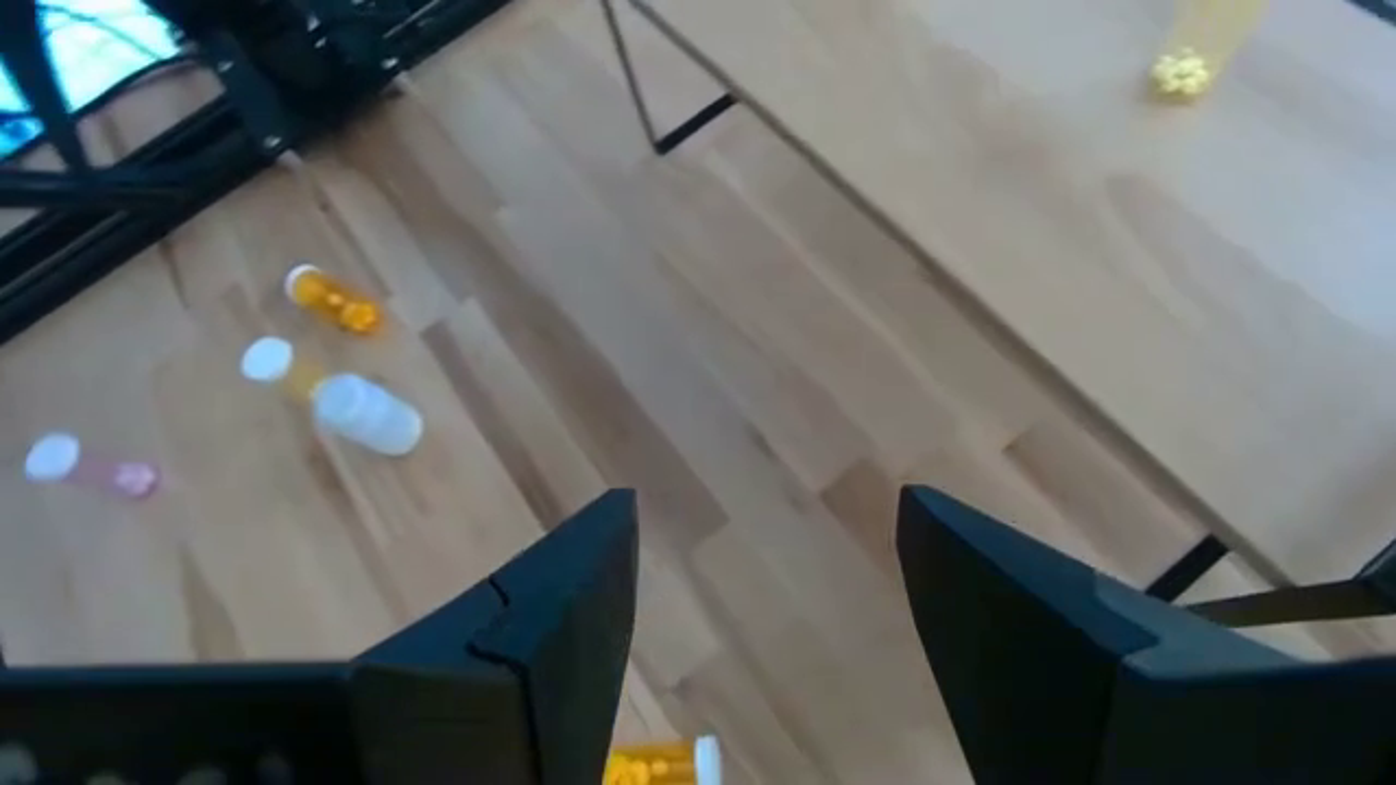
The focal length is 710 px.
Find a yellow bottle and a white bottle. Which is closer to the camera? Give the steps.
Yellow bottle: pixel (317, 293), depth ≈ 47.3 cm
White bottle: pixel (360, 411), depth ≈ 39.2 cm
Compare the depths: 39.2 < 47.3
Closer to the camera: white bottle
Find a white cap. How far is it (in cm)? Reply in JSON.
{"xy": [51, 461], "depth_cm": 41.0}
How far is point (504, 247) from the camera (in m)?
0.487
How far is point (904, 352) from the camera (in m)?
0.415
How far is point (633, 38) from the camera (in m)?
0.543
